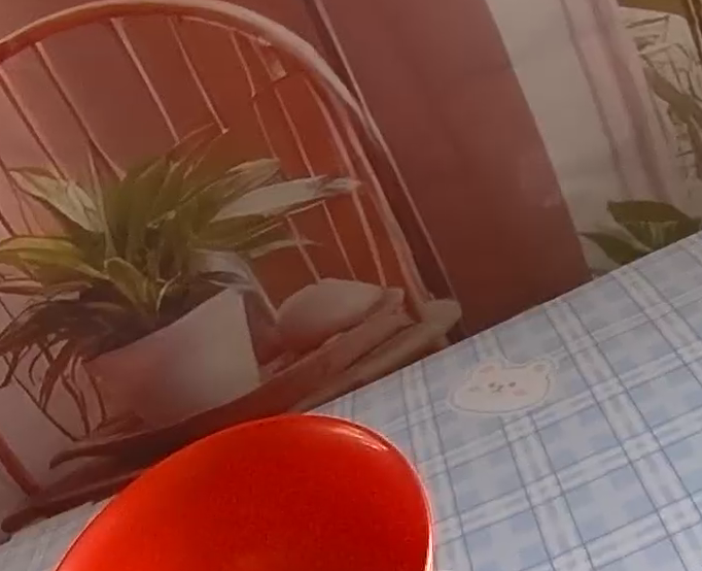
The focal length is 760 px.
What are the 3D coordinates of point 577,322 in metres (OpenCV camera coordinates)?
(0.137, 0.020, 0.454)

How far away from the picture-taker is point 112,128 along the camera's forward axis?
526 mm

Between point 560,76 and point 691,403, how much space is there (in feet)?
0.94

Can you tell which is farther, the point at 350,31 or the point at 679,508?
the point at 350,31

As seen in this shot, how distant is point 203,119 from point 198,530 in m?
0.39

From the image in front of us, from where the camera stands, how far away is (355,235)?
58.6cm

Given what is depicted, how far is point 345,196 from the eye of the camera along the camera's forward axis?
0.57m

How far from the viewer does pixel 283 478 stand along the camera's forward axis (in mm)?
187

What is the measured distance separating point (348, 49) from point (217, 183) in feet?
0.43

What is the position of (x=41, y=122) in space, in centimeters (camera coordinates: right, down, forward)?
(-22.0, -12.3, 51.6)

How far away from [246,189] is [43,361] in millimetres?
219

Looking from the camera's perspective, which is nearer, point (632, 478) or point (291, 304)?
point (632, 478)

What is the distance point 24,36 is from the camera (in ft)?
1.60

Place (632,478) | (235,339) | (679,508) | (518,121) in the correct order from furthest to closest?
(235,339) > (518,121) > (632,478) > (679,508)

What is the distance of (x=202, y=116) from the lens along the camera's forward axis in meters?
0.53

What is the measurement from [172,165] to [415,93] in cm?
17.9

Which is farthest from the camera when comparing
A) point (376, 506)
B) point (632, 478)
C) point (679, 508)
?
point (632, 478)

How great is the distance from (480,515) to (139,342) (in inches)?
13.35

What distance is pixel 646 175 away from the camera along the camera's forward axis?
22.85 inches

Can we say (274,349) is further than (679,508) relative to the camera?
Yes

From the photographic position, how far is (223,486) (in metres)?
0.19

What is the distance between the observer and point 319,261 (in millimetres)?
590

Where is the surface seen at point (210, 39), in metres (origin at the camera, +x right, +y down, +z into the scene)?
(-0.096, -0.170, 0.507)
